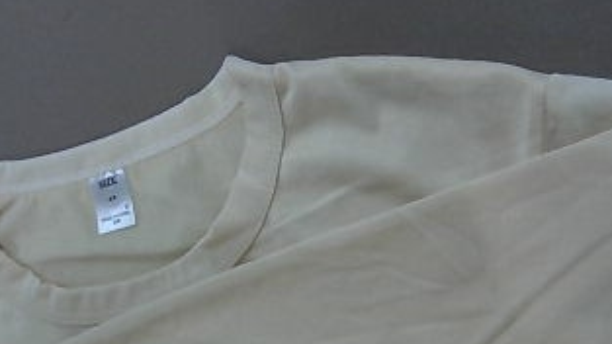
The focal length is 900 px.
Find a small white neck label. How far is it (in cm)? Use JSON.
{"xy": [110, 188], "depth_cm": 40.2}
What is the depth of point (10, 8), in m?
0.421
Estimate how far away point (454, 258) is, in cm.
34.2
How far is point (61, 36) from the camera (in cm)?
41.1
